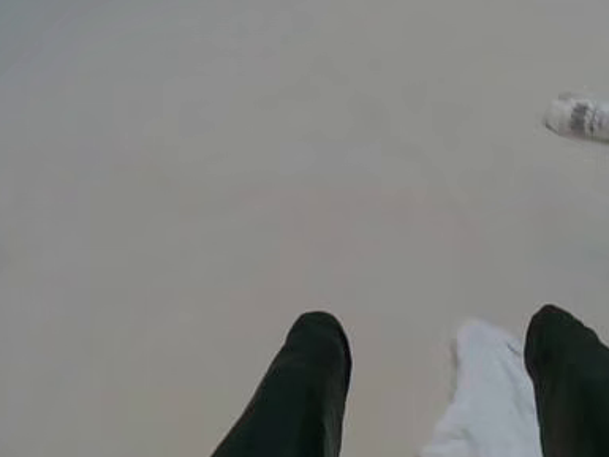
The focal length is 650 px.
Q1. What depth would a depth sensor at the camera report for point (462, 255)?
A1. 32.1 cm

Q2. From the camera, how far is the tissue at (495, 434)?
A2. 24.3 cm

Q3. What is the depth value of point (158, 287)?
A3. 35.0 cm

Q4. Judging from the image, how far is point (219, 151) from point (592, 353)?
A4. 37.8 cm

